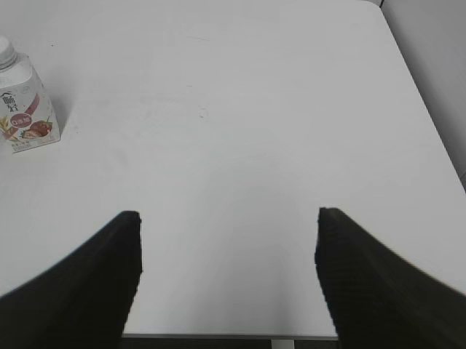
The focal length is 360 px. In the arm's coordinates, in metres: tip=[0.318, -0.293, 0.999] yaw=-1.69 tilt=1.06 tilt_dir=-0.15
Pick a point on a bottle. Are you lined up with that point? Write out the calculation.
Bottle: pixel (25, 102)
Spot straight below the gripper: below the image
Error right in the image ≈ -0.218 m
Error up in the image ≈ 0.253 m
Image right, in the arm's axes = (cos(yaw), sin(yaw)) = (cos(-1.69), sin(-1.69)) = (-0.119, -0.993)
Image up, in the arm's axes = (-sin(yaw), cos(yaw)) = (0.993, -0.119)
Move = error right × image right + error up × image up = -0.218 × (-0.119, -0.993) + 0.253 × (0.993, -0.119) = (0.277, 0.186) m
New position = tip + move = (0.318, -0.293) + (0.277, 0.186) = (0.595, -0.107) m
Length of the move = √(0.277² + 0.186²) = 0.334 m
Lined up (within 0.02 m)? 0.334 ≥ 0.02, so no
